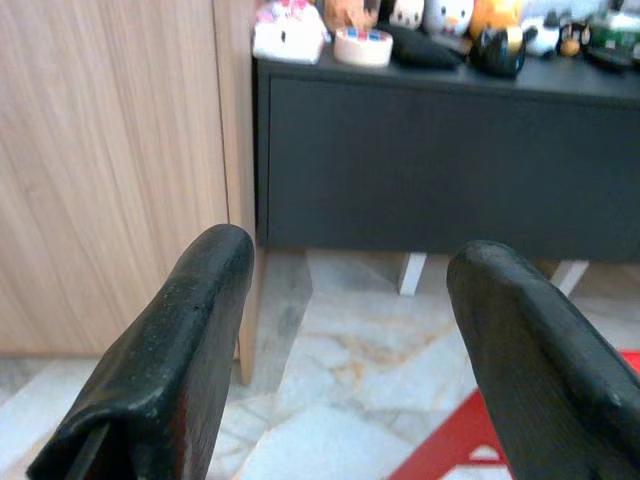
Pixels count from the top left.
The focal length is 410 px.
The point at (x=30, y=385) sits 736 mm from the camera.
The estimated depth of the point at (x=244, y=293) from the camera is 101 mm.
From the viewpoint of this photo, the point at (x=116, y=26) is 386 mm away.
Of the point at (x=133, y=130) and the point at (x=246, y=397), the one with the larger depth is the point at (x=246, y=397).
